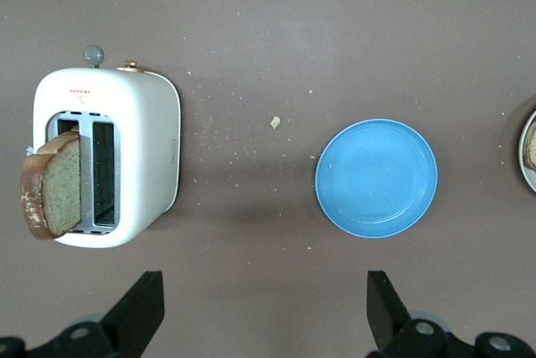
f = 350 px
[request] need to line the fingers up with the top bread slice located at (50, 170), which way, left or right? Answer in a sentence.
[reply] In this image, the top bread slice located at (50, 170) sits on the gripper's left.
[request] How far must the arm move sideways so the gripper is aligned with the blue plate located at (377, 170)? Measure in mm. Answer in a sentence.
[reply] Centering the tool tip on the blue plate located at (377, 170) calls for a sideways translation of 158 millimetres right.
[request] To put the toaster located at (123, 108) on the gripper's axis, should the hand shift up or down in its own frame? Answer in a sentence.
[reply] To aim directly at the toaster located at (123, 108), the end effector must shift, in its own frame, up.
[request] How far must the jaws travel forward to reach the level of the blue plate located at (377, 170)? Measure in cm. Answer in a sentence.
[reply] The along-axis distance from the fingertips to the blue plate located at (377, 170) works out to 40.9 centimetres.
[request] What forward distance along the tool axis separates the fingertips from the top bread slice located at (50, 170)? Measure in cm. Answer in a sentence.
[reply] For the fingertips to be even with the top bread slice located at (50, 170), the arm must advance 19.3 centimetres.
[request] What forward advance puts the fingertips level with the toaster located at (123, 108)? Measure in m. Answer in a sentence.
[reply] The approach depth from the fingertips to the toaster located at (123, 108) is about 0.245 metres.
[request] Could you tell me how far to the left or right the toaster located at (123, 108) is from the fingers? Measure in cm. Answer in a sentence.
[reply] In the left-right direction, the toaster located at (123, 108) is displaced from the claw by 18.2 centimetres left.
